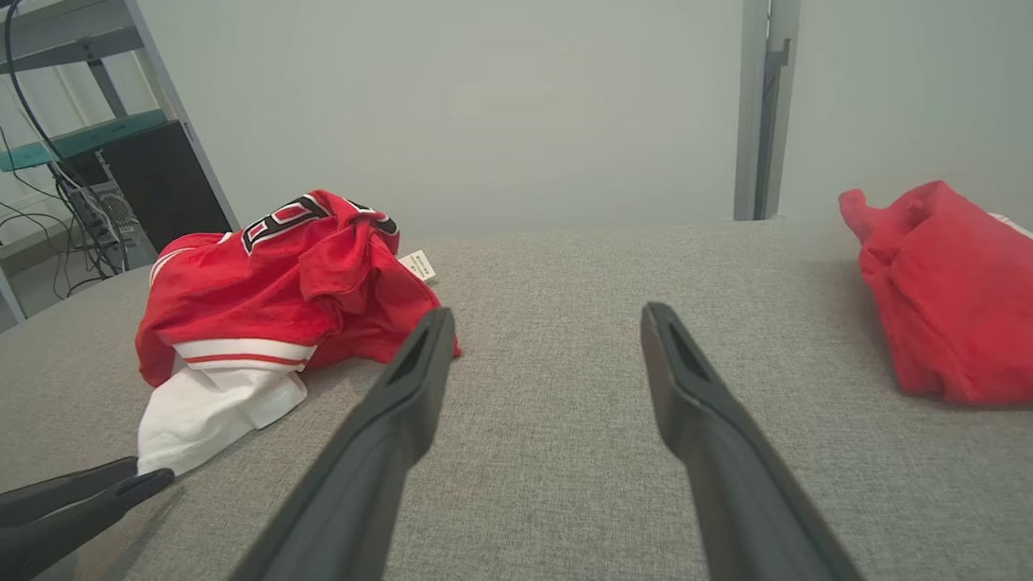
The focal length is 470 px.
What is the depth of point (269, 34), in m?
0.74
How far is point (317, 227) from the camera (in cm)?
28.4
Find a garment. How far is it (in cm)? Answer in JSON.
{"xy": [288, 296], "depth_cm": 28.2}
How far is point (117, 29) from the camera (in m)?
0.91
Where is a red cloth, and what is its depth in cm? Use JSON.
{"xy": [1014, 329], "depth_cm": 22.7}
